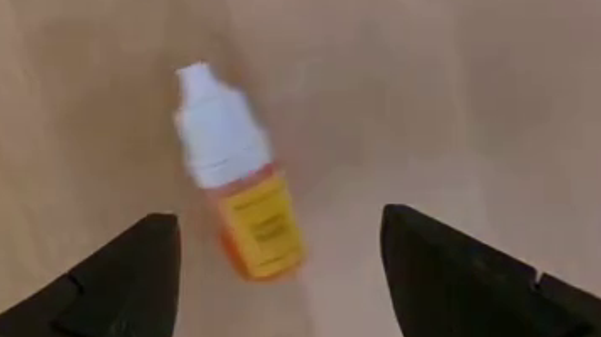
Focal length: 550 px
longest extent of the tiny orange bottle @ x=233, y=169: 5 centimeters.
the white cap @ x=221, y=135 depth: 11 centimeters.
